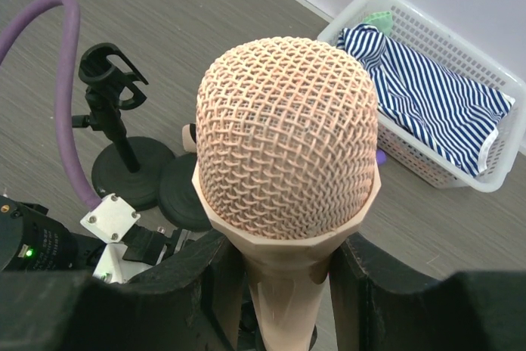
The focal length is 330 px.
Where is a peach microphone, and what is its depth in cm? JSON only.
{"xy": [287, 178], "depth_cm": 8.0}
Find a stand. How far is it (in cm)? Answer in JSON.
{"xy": [129, 163], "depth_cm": 41.9}
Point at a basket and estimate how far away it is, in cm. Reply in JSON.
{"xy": [419, 31], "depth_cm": 59.5}
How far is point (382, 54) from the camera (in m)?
0.578
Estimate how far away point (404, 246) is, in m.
0.517
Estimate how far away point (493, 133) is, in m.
0.531
